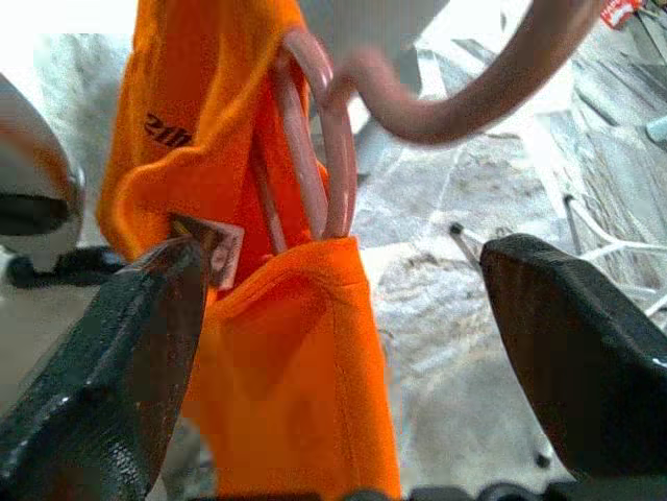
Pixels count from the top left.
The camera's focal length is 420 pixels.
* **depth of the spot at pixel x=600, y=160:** 139.1 centimetres.
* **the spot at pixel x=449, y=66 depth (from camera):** 125.8 centimetres.
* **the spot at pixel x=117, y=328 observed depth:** 6.3 centimetres.
